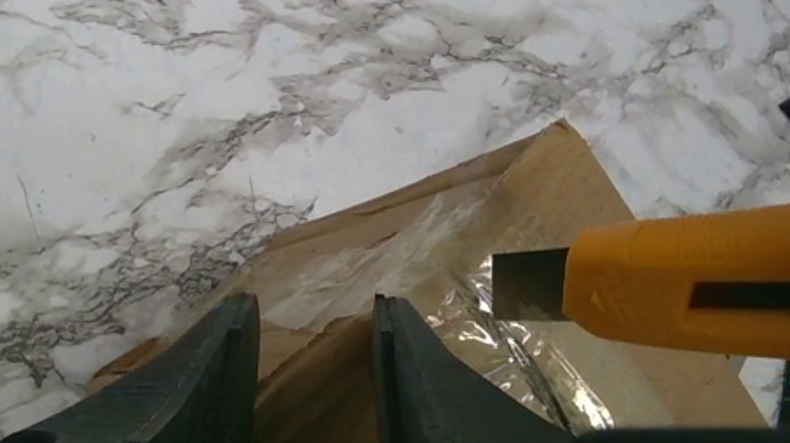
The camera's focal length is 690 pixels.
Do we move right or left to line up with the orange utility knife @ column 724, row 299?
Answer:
right
